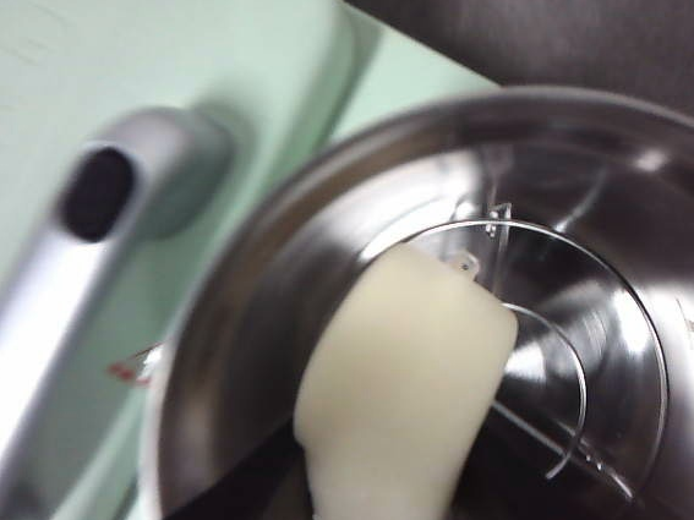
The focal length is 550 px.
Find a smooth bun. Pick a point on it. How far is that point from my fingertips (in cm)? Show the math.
Where the fingertips would meet: pixel (385, 422), depth ~ 12.3 cm
Smooth bun: pixel (402, 420), depth ~ 9.2 cm
Forward = object depth - fingertip depth = 9.2 - 12.3 = -3.1 cm
Right of the fingertips ~ 0.3 cm
Down from the fingertips ~ -0.8 cm
Distance = sqrt(forward**2 + right**2 + down**2) = sqrt((-3.1)**2 + 0.3**2 + (-0.8)**2) = 3.2 cm
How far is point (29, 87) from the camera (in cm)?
16.8
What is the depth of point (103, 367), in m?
0.17
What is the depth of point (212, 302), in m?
0.12
